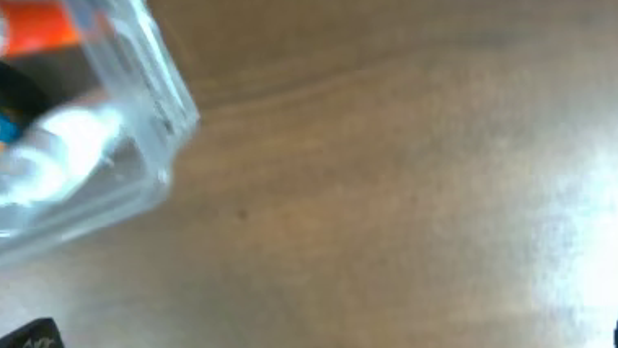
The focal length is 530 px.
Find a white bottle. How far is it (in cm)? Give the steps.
Pixel: (46, 165)
Edge pixels: (20, 139), (67, 196)
Span in pixels = √((67 - 20)² + (196 - 139)²) = 74 px
True span ≈ 3.5 cm
Distance = focal length · true span / span in pixels = 530 · 3.5 / 74 = 25.1 cm
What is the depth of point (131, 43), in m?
0.27
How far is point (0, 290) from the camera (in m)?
0.40
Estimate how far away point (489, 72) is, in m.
0.32
